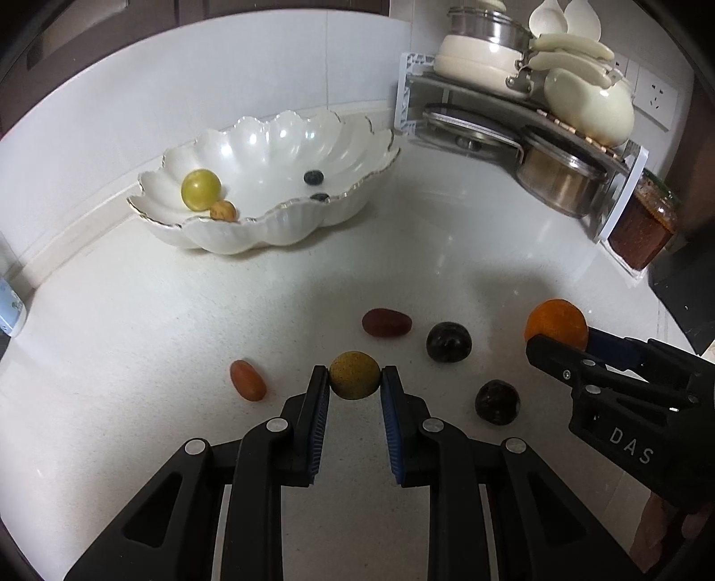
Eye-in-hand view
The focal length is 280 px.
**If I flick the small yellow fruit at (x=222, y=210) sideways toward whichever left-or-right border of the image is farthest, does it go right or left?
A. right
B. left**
A

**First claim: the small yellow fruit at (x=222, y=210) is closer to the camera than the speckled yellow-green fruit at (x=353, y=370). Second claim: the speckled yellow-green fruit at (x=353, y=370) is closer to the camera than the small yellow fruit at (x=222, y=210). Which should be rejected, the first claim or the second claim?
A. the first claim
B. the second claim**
A

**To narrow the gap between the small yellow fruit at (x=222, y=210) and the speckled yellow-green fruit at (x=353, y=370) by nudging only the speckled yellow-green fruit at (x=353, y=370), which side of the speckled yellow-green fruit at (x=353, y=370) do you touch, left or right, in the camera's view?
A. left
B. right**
B

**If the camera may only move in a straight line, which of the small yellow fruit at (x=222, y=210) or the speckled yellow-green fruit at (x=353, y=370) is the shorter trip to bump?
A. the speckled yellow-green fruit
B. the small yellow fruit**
A

